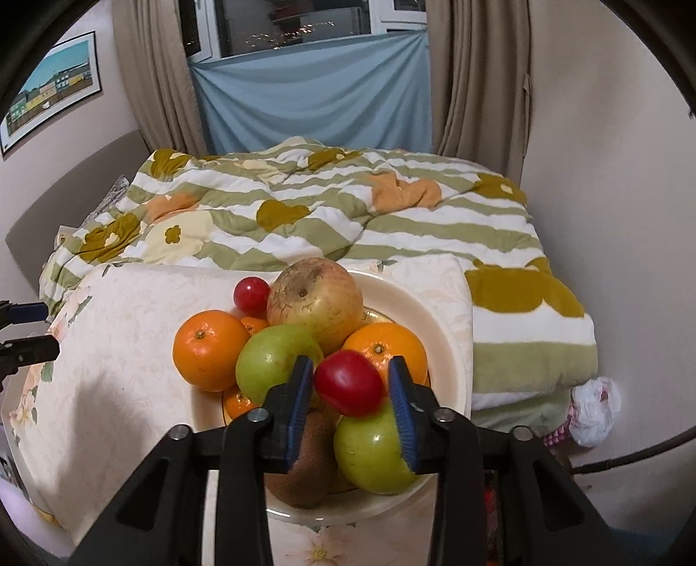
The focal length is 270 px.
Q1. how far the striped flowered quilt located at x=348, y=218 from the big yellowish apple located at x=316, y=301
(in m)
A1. ~0.502 metres.

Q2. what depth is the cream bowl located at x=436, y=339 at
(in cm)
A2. ~18.7 centimetres.

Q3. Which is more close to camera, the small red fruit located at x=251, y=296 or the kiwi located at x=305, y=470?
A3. The kiwi.

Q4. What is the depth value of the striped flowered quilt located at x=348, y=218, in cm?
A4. ~63.3 centimetres.

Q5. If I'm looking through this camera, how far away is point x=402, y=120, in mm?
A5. ~1125 millimetres.

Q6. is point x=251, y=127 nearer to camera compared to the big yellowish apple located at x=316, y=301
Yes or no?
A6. No.

